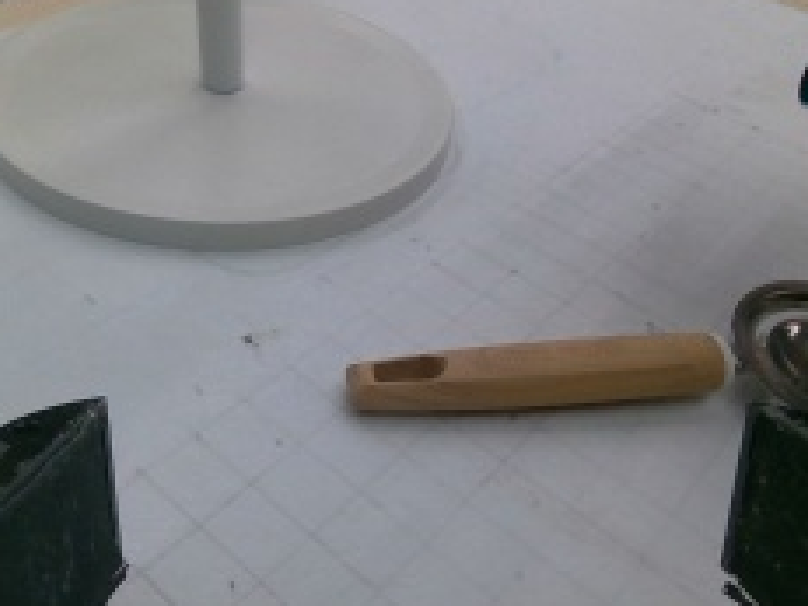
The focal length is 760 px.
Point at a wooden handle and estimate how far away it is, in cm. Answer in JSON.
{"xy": [575, 373], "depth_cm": 23.3}
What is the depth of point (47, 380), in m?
0.232
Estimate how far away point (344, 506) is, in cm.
21.2
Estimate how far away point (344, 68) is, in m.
0.360
